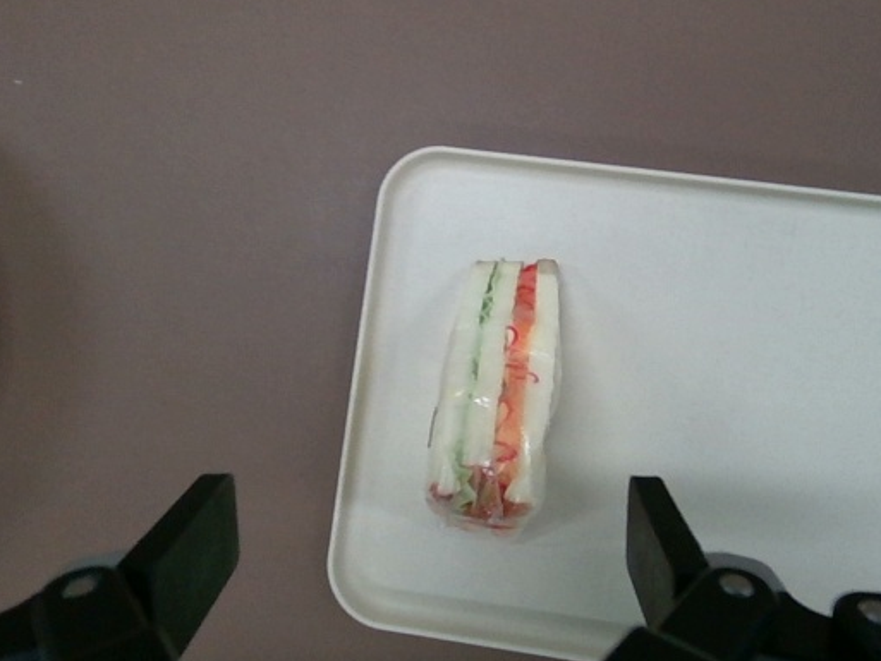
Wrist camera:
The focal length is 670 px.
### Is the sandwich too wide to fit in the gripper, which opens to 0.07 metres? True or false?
false

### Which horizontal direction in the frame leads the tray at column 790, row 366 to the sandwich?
left

